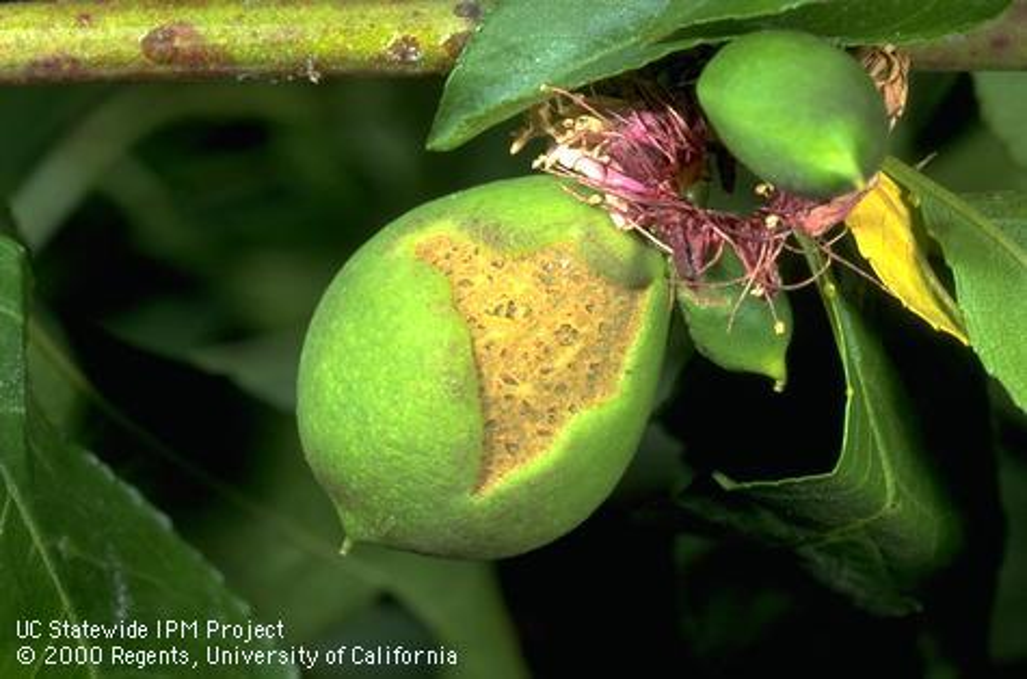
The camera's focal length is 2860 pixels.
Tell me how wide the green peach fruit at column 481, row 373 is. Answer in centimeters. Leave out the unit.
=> 2.3
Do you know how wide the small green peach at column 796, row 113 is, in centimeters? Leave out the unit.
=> 1.2
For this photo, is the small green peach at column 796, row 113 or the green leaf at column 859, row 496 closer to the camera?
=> small green peach
